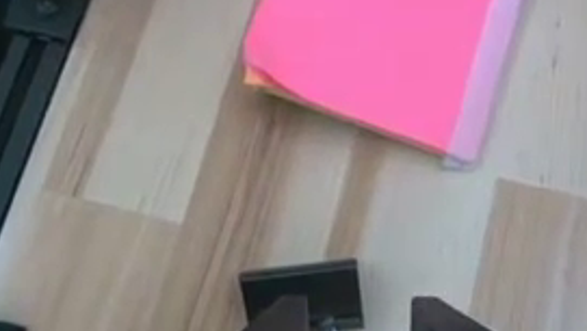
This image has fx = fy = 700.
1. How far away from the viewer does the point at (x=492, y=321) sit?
Looks like 19.5 centimeters.
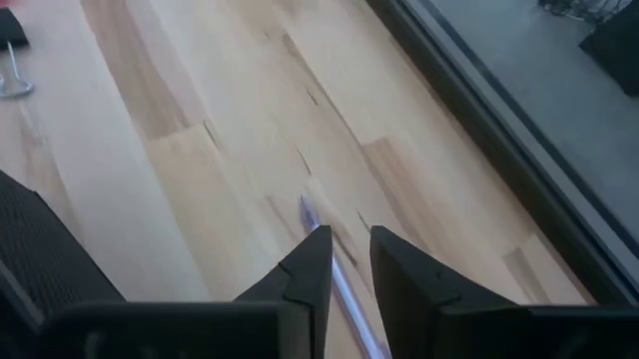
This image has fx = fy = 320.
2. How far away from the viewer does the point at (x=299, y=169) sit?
Looks like 20.5 centimeters.
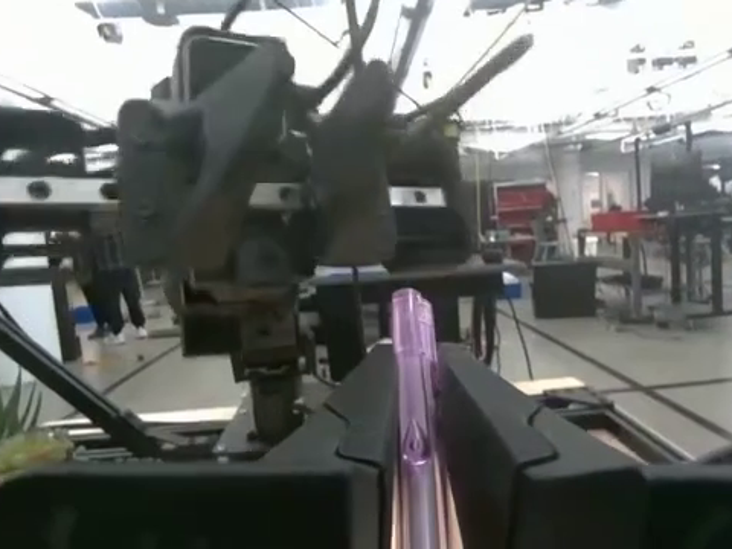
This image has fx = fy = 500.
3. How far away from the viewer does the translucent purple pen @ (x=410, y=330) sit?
Looks like 10.5 centimeters.
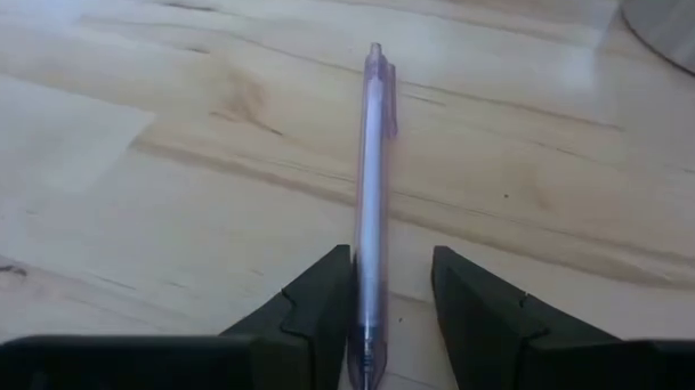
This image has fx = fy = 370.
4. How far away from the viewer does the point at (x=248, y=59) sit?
Looks like 14.6 centimeters.
